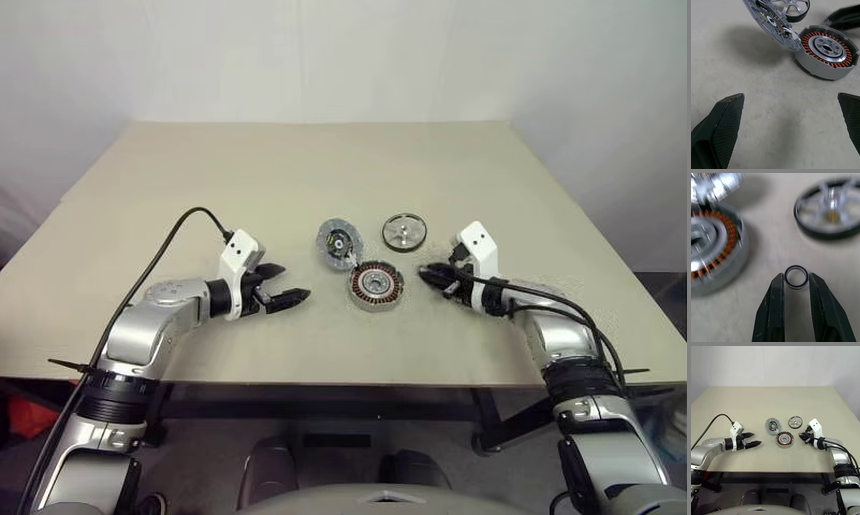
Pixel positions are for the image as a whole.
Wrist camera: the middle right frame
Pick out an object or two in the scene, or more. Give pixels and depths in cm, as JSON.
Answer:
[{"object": "housing", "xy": [702, 247], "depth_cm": 12.0}, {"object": "tiny washer", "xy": [796, 277], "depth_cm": 11.4}, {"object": "rotor", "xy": [837, 206], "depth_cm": 12.2}]

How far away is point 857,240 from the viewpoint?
0.121m

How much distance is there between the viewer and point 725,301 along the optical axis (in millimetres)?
112

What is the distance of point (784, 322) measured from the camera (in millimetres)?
65

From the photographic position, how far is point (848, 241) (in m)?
0.122

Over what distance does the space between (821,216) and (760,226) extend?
6.2cm

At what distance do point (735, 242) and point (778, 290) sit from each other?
6.6 centimetres

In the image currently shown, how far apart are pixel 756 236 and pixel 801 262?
52mm

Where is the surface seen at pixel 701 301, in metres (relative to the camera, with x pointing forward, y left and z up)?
(0.114, 0.060, -0.035)

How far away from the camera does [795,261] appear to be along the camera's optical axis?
0.397 ft

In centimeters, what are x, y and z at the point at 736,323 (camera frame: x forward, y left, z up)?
(10.2, 2.8, -4.8)

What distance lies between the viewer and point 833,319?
0.061 meters

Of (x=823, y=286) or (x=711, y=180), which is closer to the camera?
(x=823, y=286)

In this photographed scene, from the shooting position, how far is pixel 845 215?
4.69 inches

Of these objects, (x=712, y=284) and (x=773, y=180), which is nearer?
(x=712, y=284)

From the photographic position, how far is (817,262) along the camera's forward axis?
0.117 m

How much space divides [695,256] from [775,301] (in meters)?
0.082

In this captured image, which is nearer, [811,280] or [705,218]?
[811,280]
